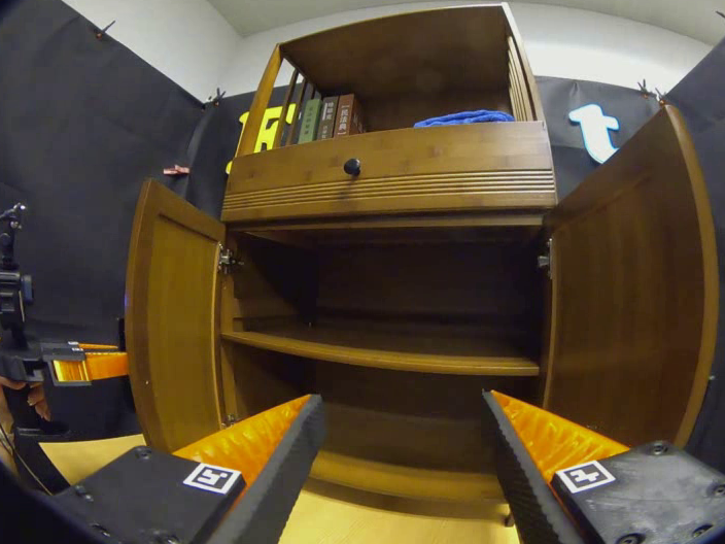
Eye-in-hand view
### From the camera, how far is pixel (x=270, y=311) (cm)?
about 72 centimeters

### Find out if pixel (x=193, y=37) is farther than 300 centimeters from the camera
no

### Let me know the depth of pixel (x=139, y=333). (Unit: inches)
about 14 inches

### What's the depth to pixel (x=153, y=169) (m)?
about 1.04 meters

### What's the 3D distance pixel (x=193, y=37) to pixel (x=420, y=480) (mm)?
about 2532 millimeters

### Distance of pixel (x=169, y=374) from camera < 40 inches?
yes

